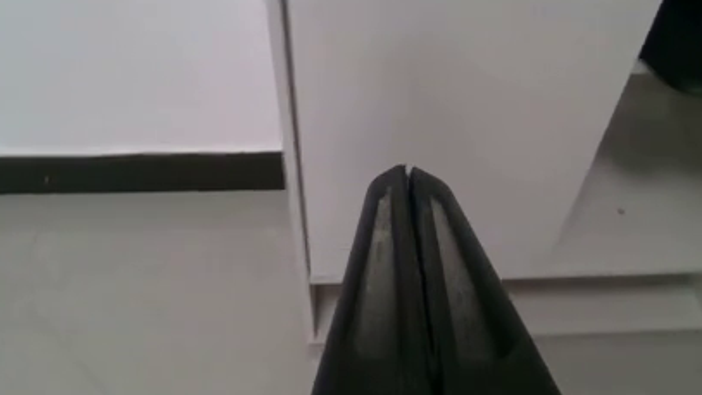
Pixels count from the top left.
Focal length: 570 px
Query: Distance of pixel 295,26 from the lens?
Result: Approx. 15.8 in
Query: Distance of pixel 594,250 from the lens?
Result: Approx. 26.6 in
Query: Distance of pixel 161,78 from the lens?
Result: Approx. 31.1 in
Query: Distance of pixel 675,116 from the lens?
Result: Approx. 32.7 in
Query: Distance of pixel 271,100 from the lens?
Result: Approx. 32.1 in
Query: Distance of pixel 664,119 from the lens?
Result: Approx. 32.5 in
